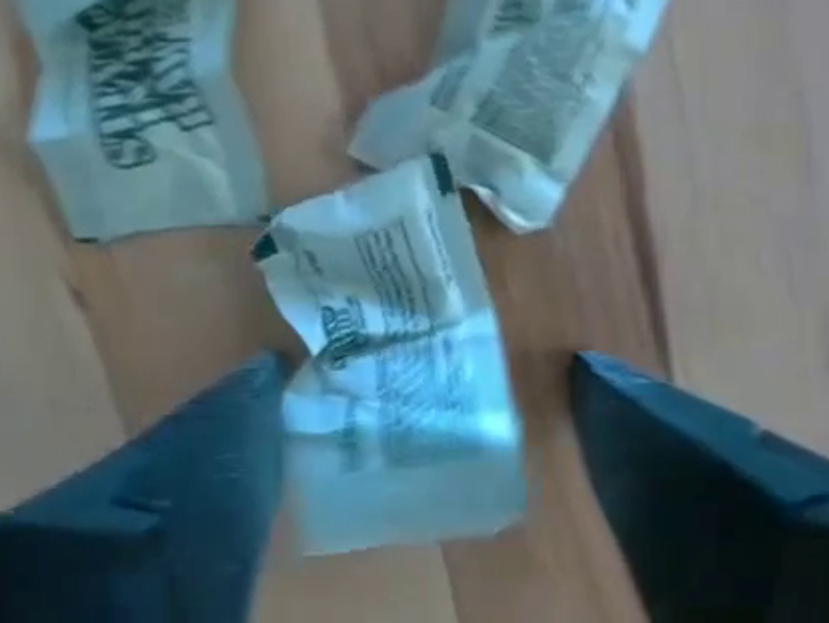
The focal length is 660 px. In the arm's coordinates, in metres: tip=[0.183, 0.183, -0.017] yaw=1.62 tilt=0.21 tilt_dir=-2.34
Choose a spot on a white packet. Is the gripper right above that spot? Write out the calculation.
White packet: at (403, 429)
Going straight down, the gripper lands at: (438, 377)
Gap right in the image ≈ -0.004 m
Gap up in the image ≈ -0.002 m
Image right, in the arm's axes = (cos(yaw), sin(yaw)) = (cos(1.62), sin(1.62)) = (-0.049, 0.999)
Image up, in the arm's axes = (-sin(yaw), cos(yaw)) = (-0.999, -0.049)
Move = gap right · image right + gap up · image up = -0.004 · (-0.049, 0.999) + (-0.002) · (-0.999, -0.049) = (0.002, -0.004) m
Target = tip + move = (0.183, 0.183) + (0.002, -0.004) = (0.185, 0.179) m
Distance to move = √(0.002² + (-0.004)²) = 0.004 m
Lined up (within 0.02 m)? 0.004 < 0.02, so yes
